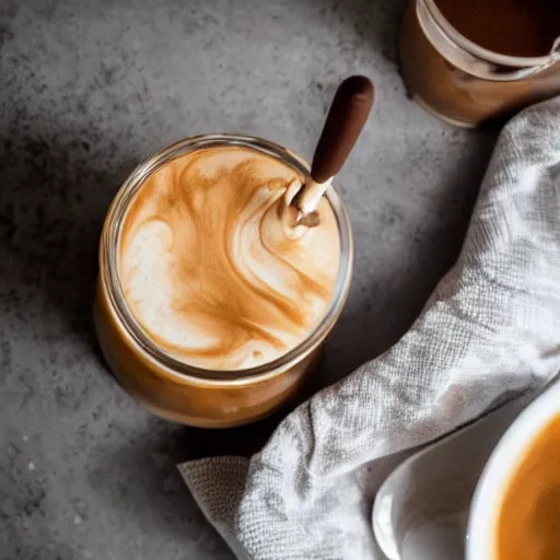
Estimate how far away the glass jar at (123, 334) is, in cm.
46.0
